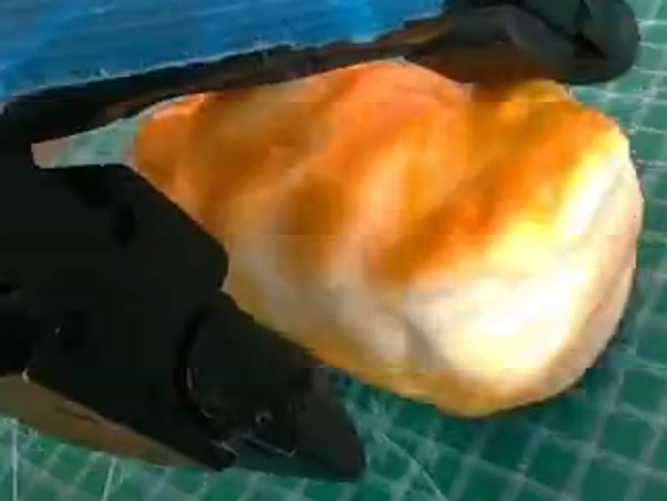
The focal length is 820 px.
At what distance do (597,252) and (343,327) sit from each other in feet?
0.131

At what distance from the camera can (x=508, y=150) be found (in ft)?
0.400

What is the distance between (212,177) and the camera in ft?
0.455

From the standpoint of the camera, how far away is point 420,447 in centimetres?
15.4

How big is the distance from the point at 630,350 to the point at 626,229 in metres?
0.034

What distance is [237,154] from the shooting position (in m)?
0.138

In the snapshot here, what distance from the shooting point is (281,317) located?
5.29 inches

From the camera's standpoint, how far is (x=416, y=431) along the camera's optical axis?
0.156 metres

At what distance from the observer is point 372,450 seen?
0.158 metres

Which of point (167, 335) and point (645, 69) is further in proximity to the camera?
point (645, 69)

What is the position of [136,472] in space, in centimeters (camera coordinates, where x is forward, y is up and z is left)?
(17.6, -4.5, 3.9)

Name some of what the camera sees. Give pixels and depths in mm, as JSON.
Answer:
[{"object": "golden bread roll", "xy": [427, 219], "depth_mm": 121}]

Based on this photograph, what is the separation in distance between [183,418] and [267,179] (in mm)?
49

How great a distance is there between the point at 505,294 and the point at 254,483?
2.85 inches

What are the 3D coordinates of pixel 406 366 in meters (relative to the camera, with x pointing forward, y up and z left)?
(0.125, -0.017, -0.011)

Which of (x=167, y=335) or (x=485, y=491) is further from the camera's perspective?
(x=485, y=491)

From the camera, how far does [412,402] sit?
160mm
